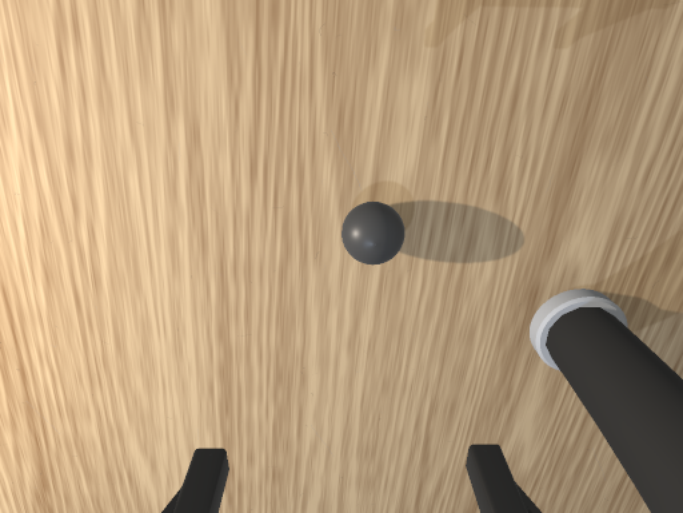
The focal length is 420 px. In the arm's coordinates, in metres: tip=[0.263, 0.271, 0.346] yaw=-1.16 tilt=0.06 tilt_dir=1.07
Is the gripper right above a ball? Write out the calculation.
Ball: pixel (372, 233)
Going straight down, the gripper lands at: (351, 212)
Offset right in the image: about 0.017 m
Offset up in the image: about -0.011 m
Image right, in the arm's axes = (cos(yaw), sin(yaw)) = (cos(-1.16), sin(-1.16)) = (0.399, -0.917)
Image up, in the arm's axes = (-sin(yaw), cos(yaw)) = (0.917, 0.399)
Move = offset right * image right + offset up * image up = 0.017 * (0.399, -0.917) + (-0.011) * (0.917, 0.399) = (-0.003, -0.020) m
Target = tip + move = (0.263, 0.271) + (-0.003, -0.020) = (0.260, 0.251) m
Distance to move = sqrt((-0.003)^2 + (-0.020)^2) = 0.02022 m
Lined up (within 0.02 m)? 0.02022 >= 0.02, so no
